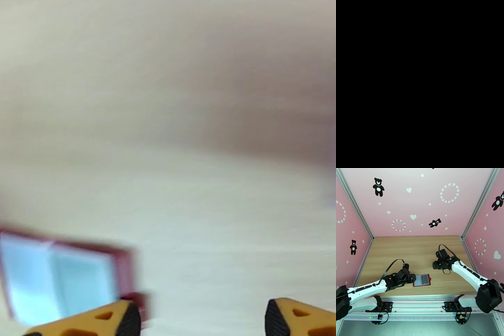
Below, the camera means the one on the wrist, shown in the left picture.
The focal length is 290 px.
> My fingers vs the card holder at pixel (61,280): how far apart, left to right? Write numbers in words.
Left by twelve centimetres
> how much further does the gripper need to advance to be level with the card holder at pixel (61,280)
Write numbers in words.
Nine centimetres
